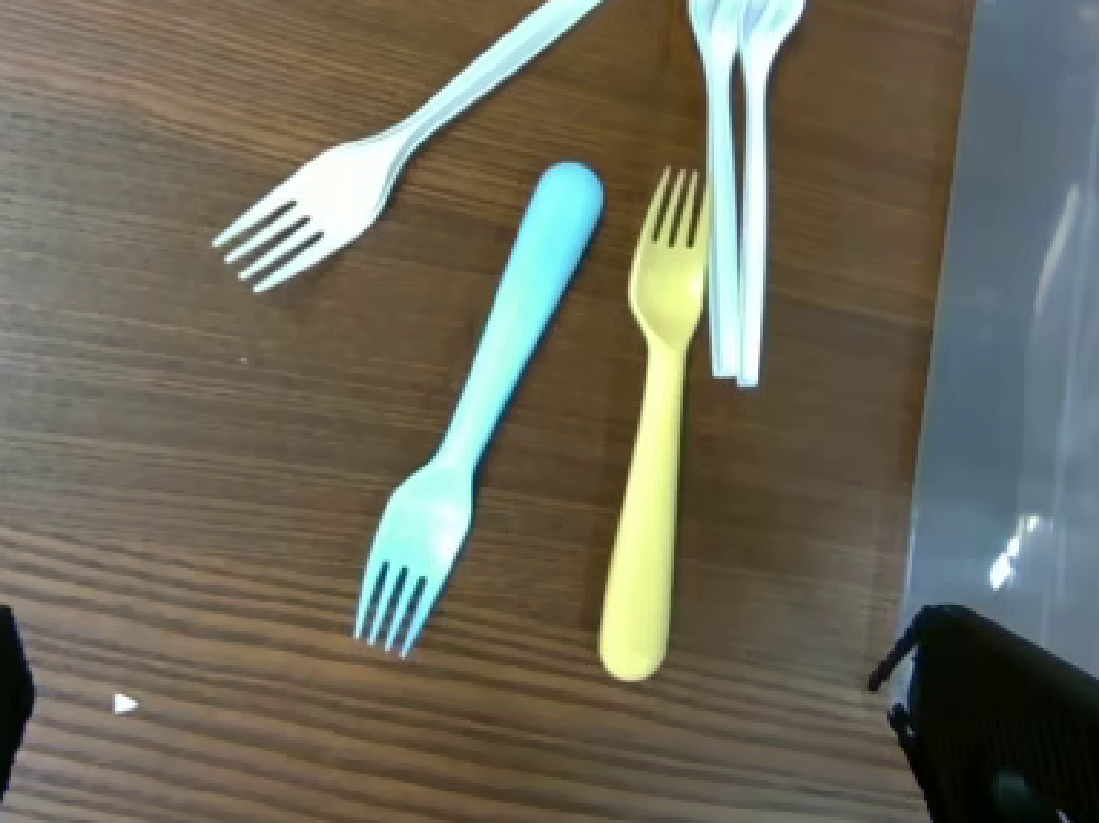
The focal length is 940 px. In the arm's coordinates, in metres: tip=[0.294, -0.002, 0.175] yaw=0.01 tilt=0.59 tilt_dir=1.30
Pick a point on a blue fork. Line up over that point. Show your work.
Blue fork: at (423, 529)
Going straight down, the gripper lands at: (353, 498)
Error right in the image ≈ 0.021 m
Error up in the image ≈ -0.008 m
Image right, in the arm's axes = (cos(yaw), sin(yaw)) = (cos(0.01), sin(0.01)) = (1.000, 0.010)
Image up, in the arm's axes = (-sin(yaw), cos(yaw)) = (-0.010, 1.000)
Move = error right × image right + error up × image up = 0.021 × (1.000, 0.010) + (-0.008) × (-0.010, 1.000) = (0.021, -0.008) m
Goal = tip + move = (0.294, -0.002) + (0.021, -0.008) = (0.315, -0.010) m
Length of the move = √(0.021² + (-0.008)²) = 0.022 m
Already lined up (within 0.02 m)? 0.022 ≥ 0.02, so no
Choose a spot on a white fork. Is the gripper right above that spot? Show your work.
White fork: at (319, 207)
Going straight down, the gripper lands at: (353, 498)
Error right in the image ≈ -0.012 m
Error up in the image ≈ 0.087 m
Image right, in the arm's axes = (cos(yaw), sin(yaw)) = (cos(0.01), sin(0.01)) = (1.000, 0.010)
Image up, in the arm's axes = (-sin(yaw), cos(yaw)) = (-0.010, 1.000)
Move = error right × image right + error up × image up = -0.012 × (1.000, 0.010) + 0.087 × (-0.010, 1.000) = (-0.013, 0.087) m
Goal = tip + move = (0.294, -0.002) + (-0.013, 0.087) = (0.281, 0.085) m
Length of the move = √((-0.013)² + 0.087²) = 0.088 m
Lined up (within 0.02 m)? 0.088 ≥ 0.02, so no
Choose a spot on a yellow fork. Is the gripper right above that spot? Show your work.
Yellow fork: at (672, 245)
Going straight down, the gripper lands at: (353, 498)
Error right in the image ≈ 0.101 m
Error up in the image ≈ 0.081 m
Image right, in the arm's axes = (cos(yaw), sin(yaw)) = (cos(0.01), sin(0.01)) = (1.000, 0.010)
Image up, in the arm's axes = (-sin(yaw), cos(yaw)) = (-0.010, 1.000)
Move = error right × image right + error up × image up = 0.101 × (1.000, 0.010) + 0.081 × (-0.010, 1.000) = (0.100, 0.082) m
Goal = tip + move = (0.294, -0.002) + (0.100, 0.082) = (0.394, 0.080) m
Length of the move = √(0.100² + 0.082²) = 0.129 m
Lined up (within 0.02 m)? 0.129 ≥ 0.02, so no
